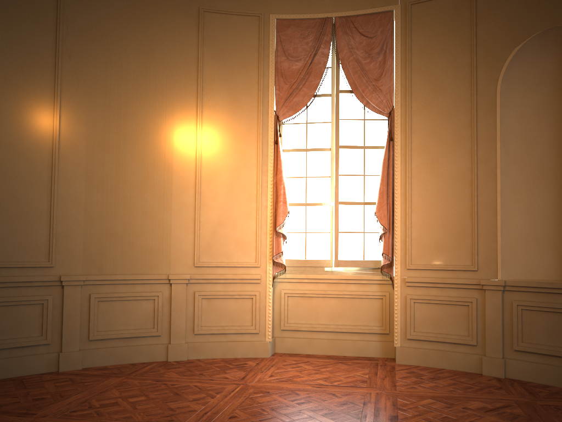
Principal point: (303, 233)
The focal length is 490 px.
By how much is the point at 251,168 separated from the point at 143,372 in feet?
7.69

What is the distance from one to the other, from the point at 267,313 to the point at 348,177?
1.73m

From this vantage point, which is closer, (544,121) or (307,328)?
(544,121)

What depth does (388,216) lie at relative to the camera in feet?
16.6

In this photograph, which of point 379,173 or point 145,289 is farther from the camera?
point 379,173

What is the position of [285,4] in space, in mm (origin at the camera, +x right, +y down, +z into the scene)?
(-205, -2546, 5421)

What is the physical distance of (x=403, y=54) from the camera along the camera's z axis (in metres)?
5.13

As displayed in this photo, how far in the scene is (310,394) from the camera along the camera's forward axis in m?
3.85

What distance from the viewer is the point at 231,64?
5.34 metres

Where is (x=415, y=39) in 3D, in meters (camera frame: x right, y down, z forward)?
(1.17, -2.02, 5.09)

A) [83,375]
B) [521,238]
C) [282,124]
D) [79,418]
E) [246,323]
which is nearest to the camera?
[79,418]

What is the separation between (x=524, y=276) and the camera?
468 centimetres

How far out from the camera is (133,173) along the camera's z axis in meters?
4.98

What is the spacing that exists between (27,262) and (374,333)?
3.51 meters

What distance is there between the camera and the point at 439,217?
4.89 metres

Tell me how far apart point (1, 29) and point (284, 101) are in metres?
2.70

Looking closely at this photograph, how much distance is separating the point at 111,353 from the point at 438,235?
346 centimetres

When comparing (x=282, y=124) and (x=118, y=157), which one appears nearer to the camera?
(x=118, y=157)

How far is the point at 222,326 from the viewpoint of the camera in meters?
5.19

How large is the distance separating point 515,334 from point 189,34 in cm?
447

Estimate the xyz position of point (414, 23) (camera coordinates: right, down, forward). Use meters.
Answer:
(1.16, -2.20, 5.10)

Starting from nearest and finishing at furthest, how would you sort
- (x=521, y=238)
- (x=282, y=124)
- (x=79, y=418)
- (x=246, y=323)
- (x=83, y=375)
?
(x=79, y=418) → (x=83, y=375) → (x=521, y=238) → (x=246, y=323) → (x=282, y=124)

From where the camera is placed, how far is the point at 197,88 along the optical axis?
5.25 meters
